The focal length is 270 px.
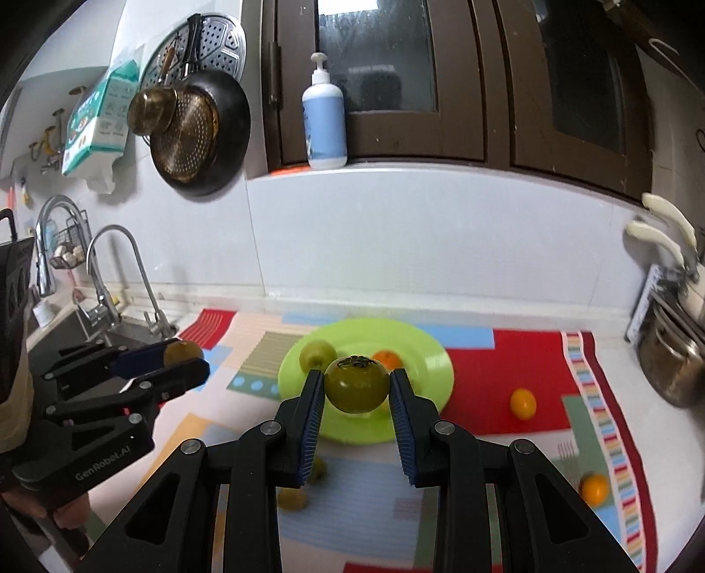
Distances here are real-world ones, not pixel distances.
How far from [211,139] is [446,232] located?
14.44 inches

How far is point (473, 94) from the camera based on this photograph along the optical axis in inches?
11.62

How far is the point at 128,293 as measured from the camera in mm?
566

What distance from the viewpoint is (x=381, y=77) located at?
319 millimetres

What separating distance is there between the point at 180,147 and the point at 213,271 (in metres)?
0.247

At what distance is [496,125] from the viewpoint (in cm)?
31.1

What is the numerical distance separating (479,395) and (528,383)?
0.259 feet

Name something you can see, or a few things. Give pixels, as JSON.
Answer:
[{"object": "hanging packet", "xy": [99, 119]}]

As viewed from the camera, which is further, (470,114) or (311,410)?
(470,114)

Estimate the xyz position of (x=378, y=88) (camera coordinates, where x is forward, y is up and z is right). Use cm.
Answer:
(33.0, 34.0, 3.5)

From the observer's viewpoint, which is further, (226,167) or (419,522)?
(226,167)

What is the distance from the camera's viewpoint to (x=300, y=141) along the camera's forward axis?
38.7 centimetres

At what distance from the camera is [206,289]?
0.496m

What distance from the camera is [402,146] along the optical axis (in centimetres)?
36.6

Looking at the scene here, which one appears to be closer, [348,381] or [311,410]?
[311,410]

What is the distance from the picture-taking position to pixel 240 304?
18.79 inches

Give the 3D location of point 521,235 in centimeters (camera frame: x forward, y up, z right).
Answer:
(33.0, 9.7, 23.6)

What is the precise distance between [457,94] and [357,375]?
0.426 m
